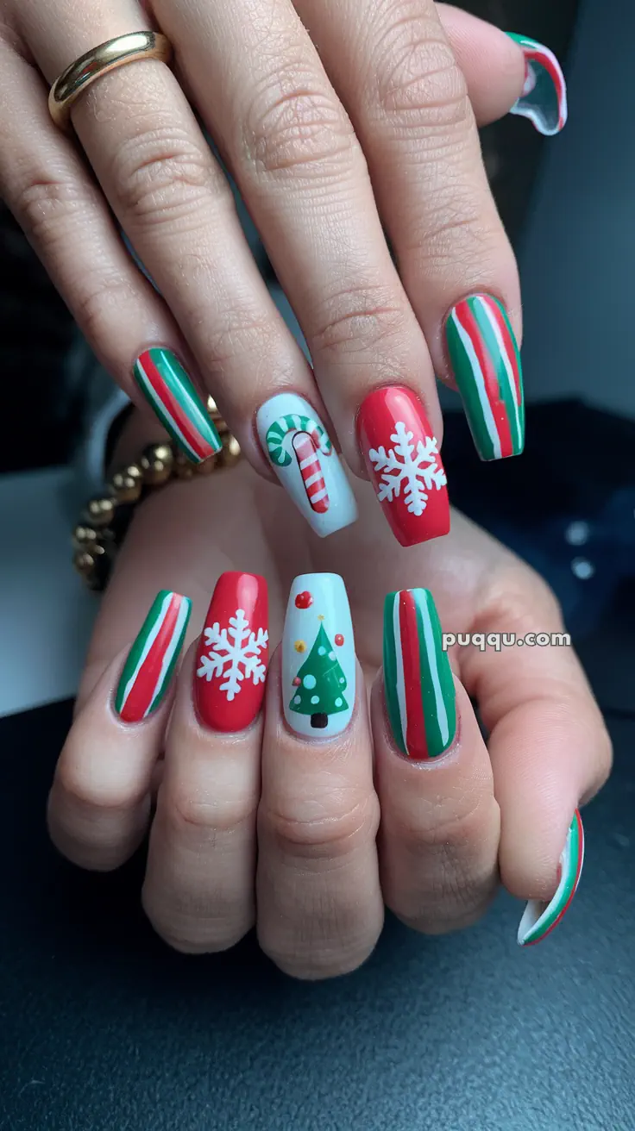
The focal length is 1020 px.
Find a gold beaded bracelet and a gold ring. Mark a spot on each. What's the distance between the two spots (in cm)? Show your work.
Gold beaded bracelet: at (131, 492), depth ≈ 19.4 cm
Gold ring: at (102, 67), depth ≈ 14.3 cm
Offset in the image plane ≈ 5.6 cm
Depth offset = 19.4 - 14.3 = 5.1 cm
Total distance = √(offset in the image plane² + depth offset²) = √(5.6² + 5.1²) = 7.6 cm
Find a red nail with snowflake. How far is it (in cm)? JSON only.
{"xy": [405, 465], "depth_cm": 14.9}
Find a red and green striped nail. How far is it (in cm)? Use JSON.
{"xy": [418, 675], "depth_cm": 14.4}
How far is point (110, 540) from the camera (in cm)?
19.6
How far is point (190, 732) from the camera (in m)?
0.150
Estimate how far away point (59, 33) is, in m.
0.145
